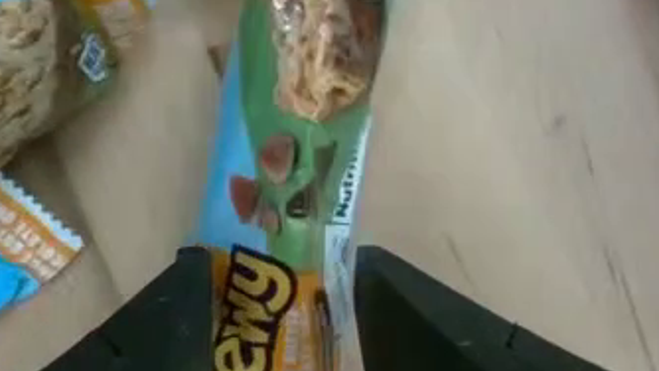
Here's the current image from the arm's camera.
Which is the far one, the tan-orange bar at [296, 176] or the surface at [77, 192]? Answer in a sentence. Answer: Comparing how far the tan-orange bar at [296, 176] and the surface at [77, 192] are from the camera, the farther is the surface at [77, 192].
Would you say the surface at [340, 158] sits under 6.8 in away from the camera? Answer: yes
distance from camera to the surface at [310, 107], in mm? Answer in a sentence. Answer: The depth of the surface at [310, 107] is 98 mm.
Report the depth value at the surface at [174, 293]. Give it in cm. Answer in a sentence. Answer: The range from the camera to the surface at [174, 293] is 8.4 cm.
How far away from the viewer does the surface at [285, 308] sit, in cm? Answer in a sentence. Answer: The surface at [285, 308] sits 10.2 cm from the camera.
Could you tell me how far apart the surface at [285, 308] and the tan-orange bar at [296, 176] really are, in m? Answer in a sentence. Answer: The direct distance between the surface at [285, 308] and the tan-orange bar at [296, 176] works out to 0.021 m.
